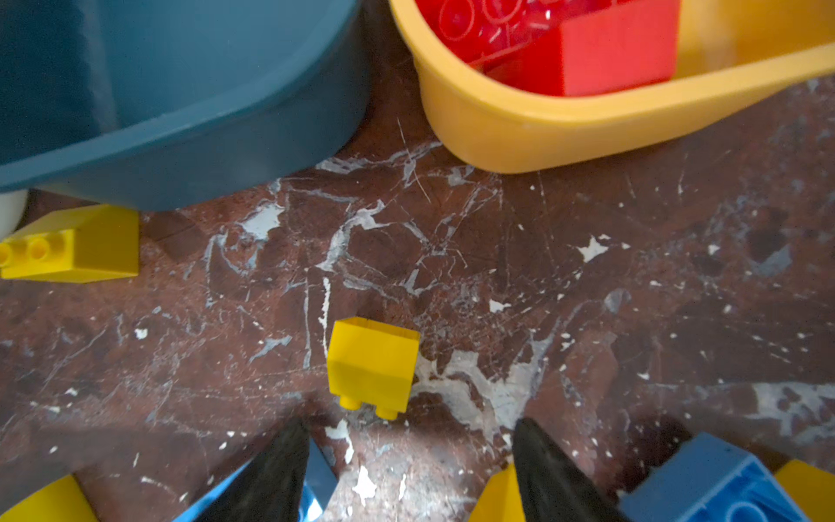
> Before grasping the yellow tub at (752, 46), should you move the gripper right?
Yes
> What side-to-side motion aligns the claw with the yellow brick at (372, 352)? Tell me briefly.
That's 11 mm to the left.
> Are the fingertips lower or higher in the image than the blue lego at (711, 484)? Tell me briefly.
The fingertips are higher in the image.
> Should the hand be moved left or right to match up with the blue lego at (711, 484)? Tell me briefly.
I'm going with right.
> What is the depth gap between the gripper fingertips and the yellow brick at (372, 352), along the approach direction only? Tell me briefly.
Approx. 19 mm.
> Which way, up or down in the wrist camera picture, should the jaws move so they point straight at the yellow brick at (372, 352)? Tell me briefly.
Move up in the image.
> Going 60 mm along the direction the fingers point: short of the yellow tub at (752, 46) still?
Yes
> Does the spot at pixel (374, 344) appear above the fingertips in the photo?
Yes.
